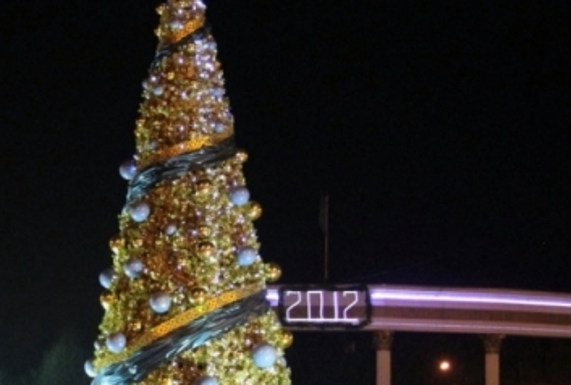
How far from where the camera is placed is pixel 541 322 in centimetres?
3878

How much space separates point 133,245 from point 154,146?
1111mm

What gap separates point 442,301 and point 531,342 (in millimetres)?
15042

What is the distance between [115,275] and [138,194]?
91cm

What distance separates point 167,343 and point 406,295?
24603 mm

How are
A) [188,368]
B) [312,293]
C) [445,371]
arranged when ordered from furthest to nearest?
[445,371] → [312,293] → [188,368]

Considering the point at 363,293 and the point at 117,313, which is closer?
the point at 117,313

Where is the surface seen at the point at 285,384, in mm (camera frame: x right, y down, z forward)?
(2, 2001, 12620)

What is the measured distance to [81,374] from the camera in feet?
255

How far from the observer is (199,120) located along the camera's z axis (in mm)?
13067

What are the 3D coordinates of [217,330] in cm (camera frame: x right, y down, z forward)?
(-69, 141, 1228)

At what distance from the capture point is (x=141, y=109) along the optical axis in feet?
43.8

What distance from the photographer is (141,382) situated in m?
12.2

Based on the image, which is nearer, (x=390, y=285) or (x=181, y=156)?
(x=181, y=156)

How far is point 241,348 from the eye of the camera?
40.5 feet

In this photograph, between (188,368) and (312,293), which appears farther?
(312,293)

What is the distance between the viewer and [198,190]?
12725 mm

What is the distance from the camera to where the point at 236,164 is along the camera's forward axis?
13.2 metres

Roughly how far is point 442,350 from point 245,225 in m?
39.7

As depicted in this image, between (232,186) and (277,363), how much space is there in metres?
1.94

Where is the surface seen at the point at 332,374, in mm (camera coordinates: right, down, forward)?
(2170, 8421, 56103)

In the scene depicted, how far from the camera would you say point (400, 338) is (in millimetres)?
47224

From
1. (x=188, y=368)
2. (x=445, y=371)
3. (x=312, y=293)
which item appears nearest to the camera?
(x=188, y=368)
